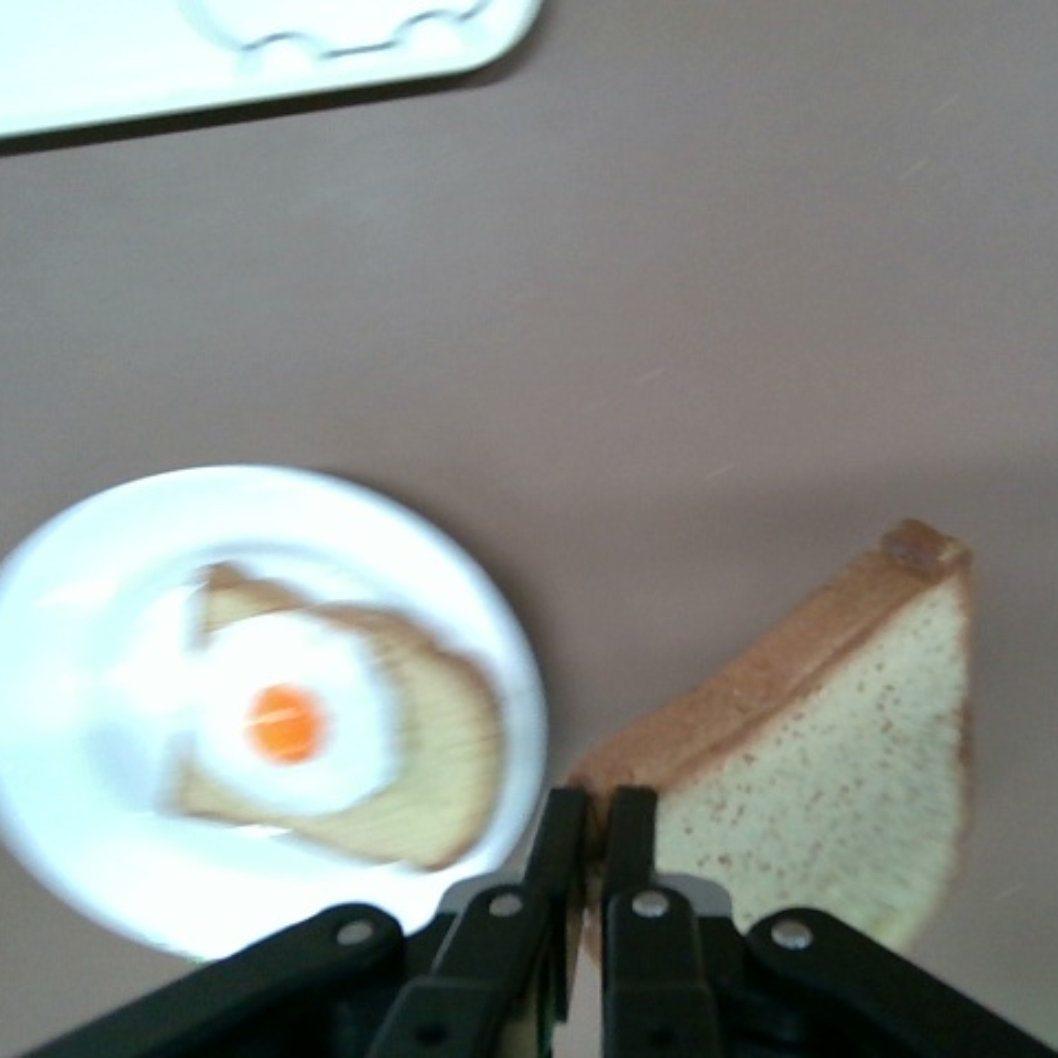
the egg slice at (294,732) physical width (cm): 8.3
the egg slice at (294,732) depth (from camera) (cm): 34.1
the bread slice at (810,772) depth estimate (cm): 18.7
